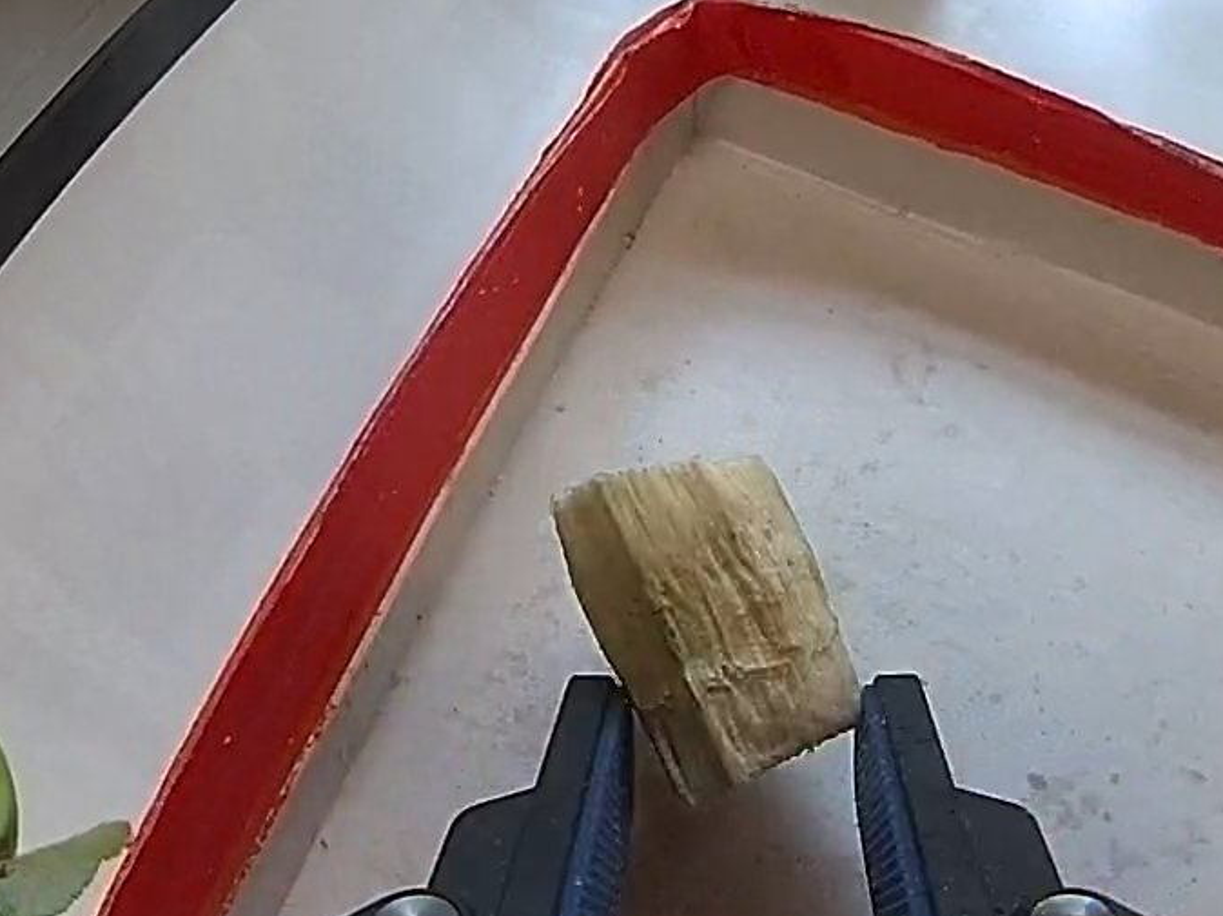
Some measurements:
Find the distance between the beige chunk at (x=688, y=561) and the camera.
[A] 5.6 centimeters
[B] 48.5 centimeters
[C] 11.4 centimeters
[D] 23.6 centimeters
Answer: C
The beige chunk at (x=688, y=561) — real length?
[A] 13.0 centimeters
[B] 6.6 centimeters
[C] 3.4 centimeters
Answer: C
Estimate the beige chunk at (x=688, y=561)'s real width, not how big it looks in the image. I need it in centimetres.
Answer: 2.4 centimeters
